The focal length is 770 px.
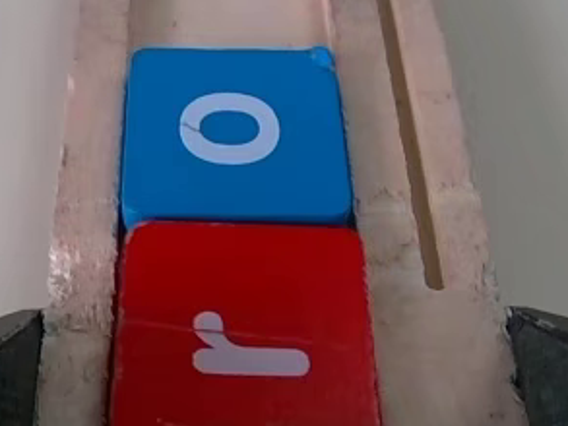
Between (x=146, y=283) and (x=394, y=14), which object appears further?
(x=394, y=14)

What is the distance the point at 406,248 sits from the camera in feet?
0.35

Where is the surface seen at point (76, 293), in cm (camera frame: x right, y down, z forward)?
(-2.7, 1.0, 9.7)

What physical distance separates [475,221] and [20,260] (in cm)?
6.7

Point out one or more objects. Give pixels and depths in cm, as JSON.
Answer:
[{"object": "wooden tray", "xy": [454, 394], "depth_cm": 9.6}]

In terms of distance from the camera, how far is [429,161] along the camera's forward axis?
11.6 centimetres

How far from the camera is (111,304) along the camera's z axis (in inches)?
3.78

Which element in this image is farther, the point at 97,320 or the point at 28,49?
the point at 28,49

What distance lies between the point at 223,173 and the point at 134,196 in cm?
1.3

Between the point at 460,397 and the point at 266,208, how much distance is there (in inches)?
1.36

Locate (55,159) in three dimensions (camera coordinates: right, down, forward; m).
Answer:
(-0.037, -0.009, 0.124)

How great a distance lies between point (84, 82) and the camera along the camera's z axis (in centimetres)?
12.0

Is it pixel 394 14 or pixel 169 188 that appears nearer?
pixel 169 188

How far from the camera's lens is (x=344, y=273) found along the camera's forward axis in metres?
0.10

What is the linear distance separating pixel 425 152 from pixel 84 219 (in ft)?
0.17

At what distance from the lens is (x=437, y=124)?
0.394 feet

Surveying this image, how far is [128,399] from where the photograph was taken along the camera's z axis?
8.5 cm

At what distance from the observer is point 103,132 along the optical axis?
11.4cm
